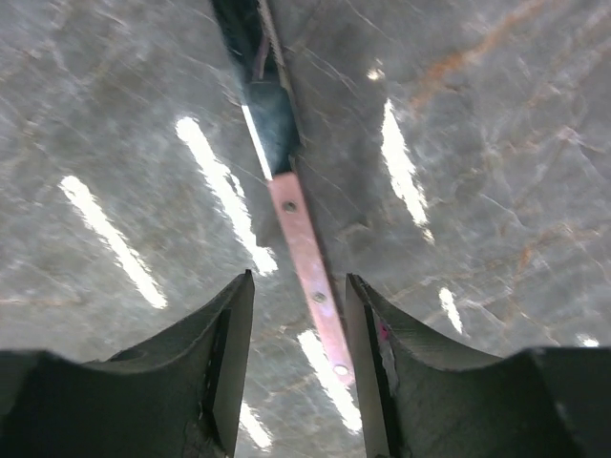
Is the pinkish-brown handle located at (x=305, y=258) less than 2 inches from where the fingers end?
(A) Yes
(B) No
A

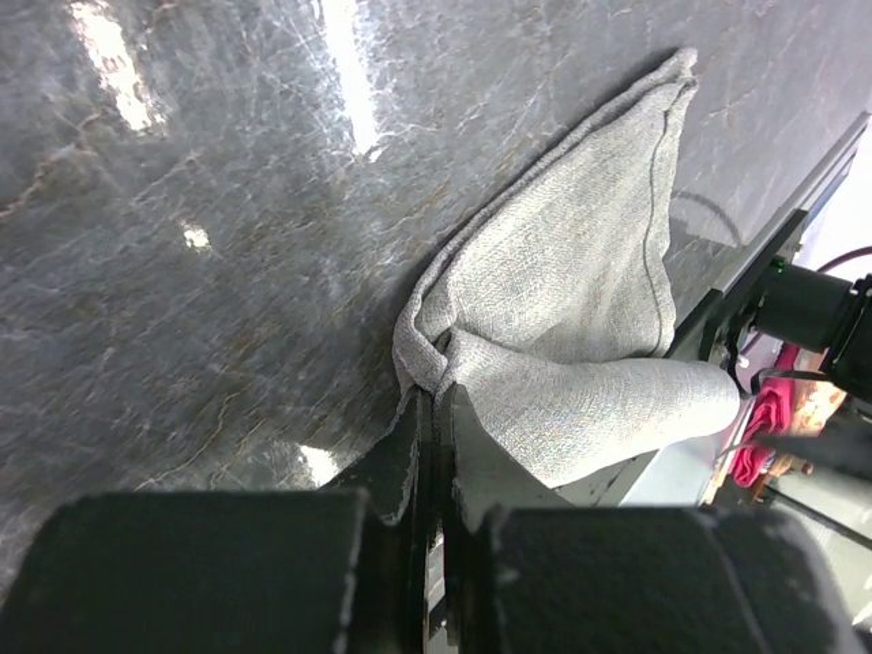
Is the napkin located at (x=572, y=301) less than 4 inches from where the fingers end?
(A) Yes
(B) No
A

